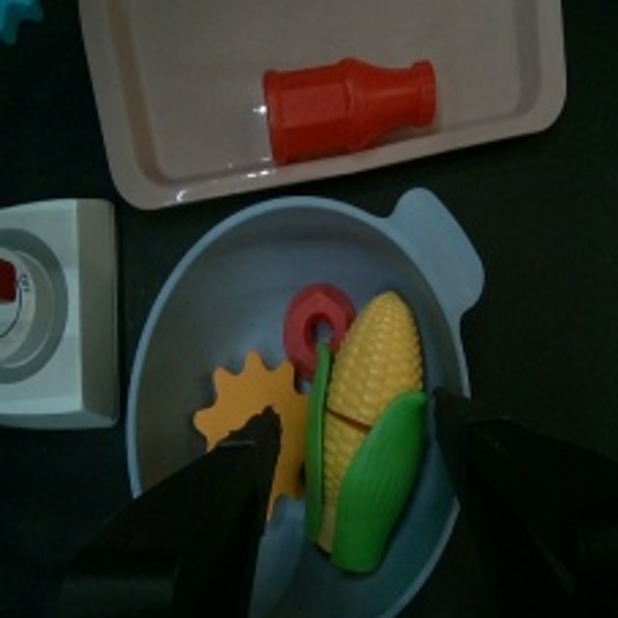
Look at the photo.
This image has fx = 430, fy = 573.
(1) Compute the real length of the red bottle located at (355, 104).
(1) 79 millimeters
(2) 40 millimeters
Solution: (1)
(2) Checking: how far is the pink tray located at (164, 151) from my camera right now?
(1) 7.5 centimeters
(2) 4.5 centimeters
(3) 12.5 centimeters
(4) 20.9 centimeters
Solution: (4)
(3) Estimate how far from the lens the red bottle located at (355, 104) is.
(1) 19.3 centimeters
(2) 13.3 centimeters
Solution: (1)
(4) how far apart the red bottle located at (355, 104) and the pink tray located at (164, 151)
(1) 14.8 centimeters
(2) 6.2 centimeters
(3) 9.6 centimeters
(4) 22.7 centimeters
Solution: (3)
